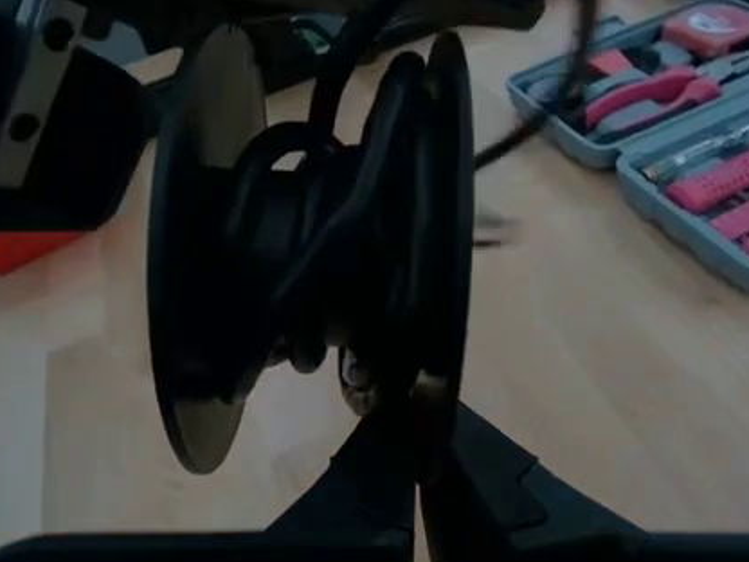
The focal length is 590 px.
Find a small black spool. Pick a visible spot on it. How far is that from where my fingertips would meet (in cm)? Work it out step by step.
Where the fingertips would meet: at (418, 410), depth ≈ 10.9 cm
Small black spool: at (310, 256), depth ≈ 9.5 cm
Forward = object depth − fingertip depth = 9.5 − 10.9 = -1.4 cm
Right of the fingertips ≈ -1.9 cm
Down from the fingertips ≈ -2.7 cm
Straight-line distance = √(forward² + right² + down²) = √((-1.4)² + (-1.9)² + (-2.7)²) = 3.6 cm
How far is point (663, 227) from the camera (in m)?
0.362
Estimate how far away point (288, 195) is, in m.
0.100
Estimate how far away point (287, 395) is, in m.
0.339
